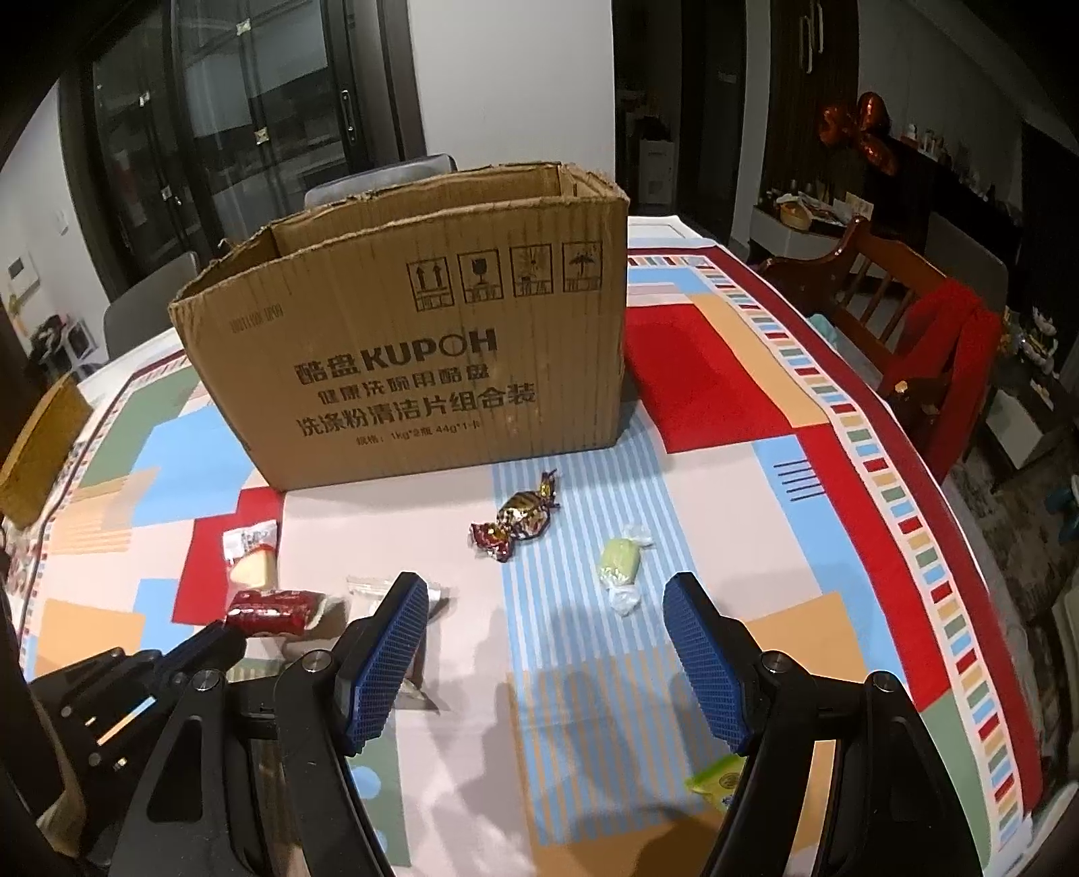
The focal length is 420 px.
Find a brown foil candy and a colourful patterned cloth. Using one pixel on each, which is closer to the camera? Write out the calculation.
Brown foil candy: pixel (522, 516), depth ≈ 21.2 cm
Colourful patterned cloth: pixel (552, 747), depth ≈ 15.1 cm
Compare the depths: 15.1 < 21.2
Closer: colourful patterned cloth
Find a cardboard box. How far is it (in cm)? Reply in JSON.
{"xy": [440, 321], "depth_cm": 17.2}
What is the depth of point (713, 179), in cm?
226.7
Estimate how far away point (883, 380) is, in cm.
50.6
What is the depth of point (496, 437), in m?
0.232
